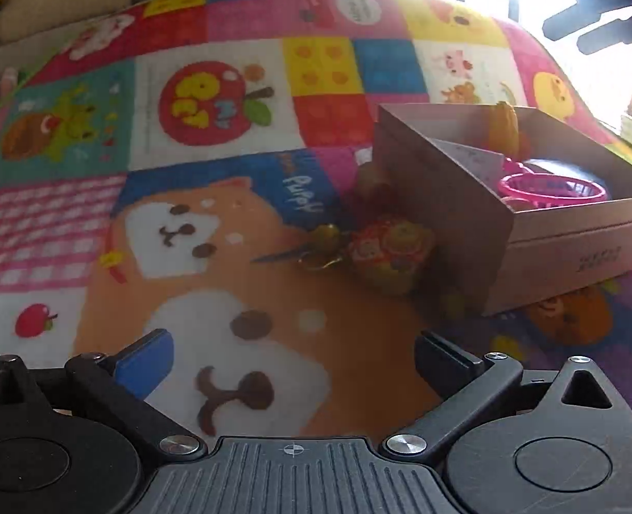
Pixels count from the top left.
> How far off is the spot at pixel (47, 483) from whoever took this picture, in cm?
around 4.3 cm
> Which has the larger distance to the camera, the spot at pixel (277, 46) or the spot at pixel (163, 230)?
the spot at pixel (277, 46)
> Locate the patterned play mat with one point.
(208, 229)
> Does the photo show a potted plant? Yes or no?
no
